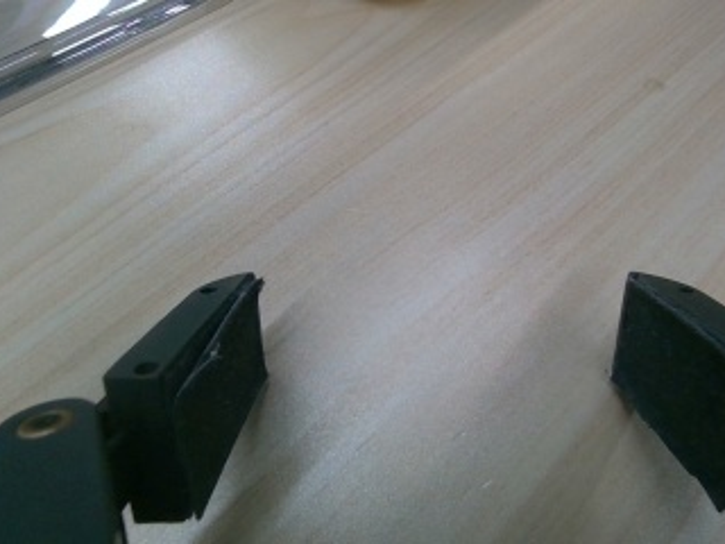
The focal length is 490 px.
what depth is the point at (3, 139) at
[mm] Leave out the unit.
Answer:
142
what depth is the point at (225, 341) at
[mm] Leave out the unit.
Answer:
75
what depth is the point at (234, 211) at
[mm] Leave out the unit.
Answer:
127
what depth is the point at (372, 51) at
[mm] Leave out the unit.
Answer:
156
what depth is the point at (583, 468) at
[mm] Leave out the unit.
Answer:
93
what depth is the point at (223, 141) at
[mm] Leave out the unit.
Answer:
139
